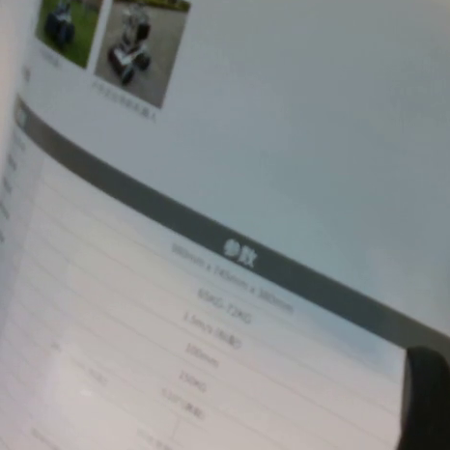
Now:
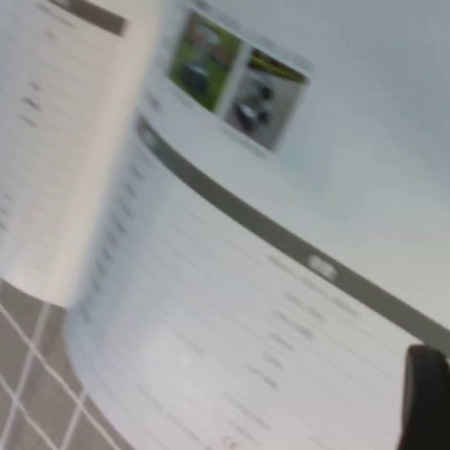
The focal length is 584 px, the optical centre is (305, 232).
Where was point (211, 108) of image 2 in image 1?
[83, 63]
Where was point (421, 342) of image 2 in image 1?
[373, 334]
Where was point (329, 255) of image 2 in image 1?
[248, 236]
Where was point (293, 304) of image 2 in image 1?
[209, 305]
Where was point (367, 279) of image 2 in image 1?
[298, 261]
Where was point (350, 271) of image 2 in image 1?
[275, 254]
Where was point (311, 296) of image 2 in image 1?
[230, 292]
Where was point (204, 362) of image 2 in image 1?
[109, 392]
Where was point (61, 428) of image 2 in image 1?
out of view
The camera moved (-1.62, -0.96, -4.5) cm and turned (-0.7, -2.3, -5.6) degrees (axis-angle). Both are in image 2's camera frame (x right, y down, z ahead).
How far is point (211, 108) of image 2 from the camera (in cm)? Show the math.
Match in image 1: (83, 63)
Lens distortion: small
Without the rotation = (83, 63) rotated by (0.7, 2.3, 5.6) degrees = (126, 38)
Disparity in x = 126 − 211 = -85 px
Pixels from centre = 126 − 305 = -179 px
Depth = (focal length × move right − pixels from centre × move ahead) / disparity = (584 × (-1.62) − (-179) × (-4.5)) / (-85) = (-946.08 − 805.5) / (-85) = -1751.58 / (-85) = 20.6 cm
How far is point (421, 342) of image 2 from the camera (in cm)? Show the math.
Match in image 1: (373, 334)
Lens distortion: small
Without the rotation = (373, 334) rotated by (0.7, 2.3, 5.6) degrees = (387, 334)
Disparity in x = 387 − 421 = -34 px
Pixels from centre = 387 − 305 = 82 px
Depth = (focal length × move right − pixels from centre × move ahead) / disparity = (584 × (-1.62) − 82 × (-4.5)) / (-34) = (-946.08 − (-369)) / (-34) = -577.08 / (-34) = 17.0 cm
